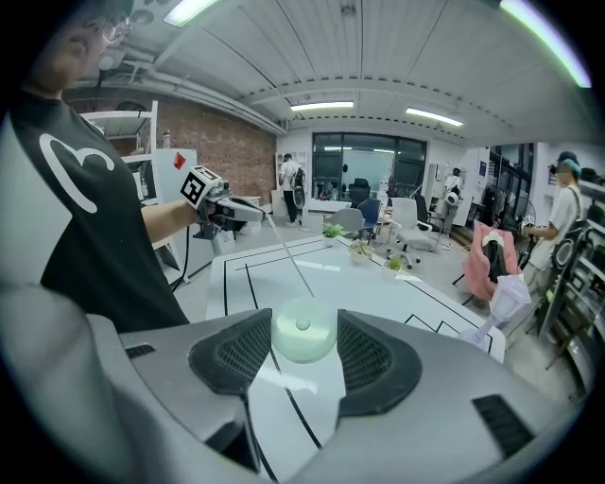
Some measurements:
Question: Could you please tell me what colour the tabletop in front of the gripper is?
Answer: White, with black lines

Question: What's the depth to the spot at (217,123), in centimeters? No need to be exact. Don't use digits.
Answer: Two hundred centimetres.

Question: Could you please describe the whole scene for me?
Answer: This is a wide fisheye view of a workshop-like room with a brick wall, strip lights on the ceiling and several people. In the foreground, two dark gripper fingers are on either side of a pale greenish round object above a table. A person in a dark top stands on the left beside another device with a black-and-white marker, and chairs and shelves are visible further back.

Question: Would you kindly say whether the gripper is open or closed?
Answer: Partly open, around a pale round object

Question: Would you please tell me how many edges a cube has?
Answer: 12 edges

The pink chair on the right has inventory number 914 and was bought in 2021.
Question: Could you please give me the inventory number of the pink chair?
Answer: 914

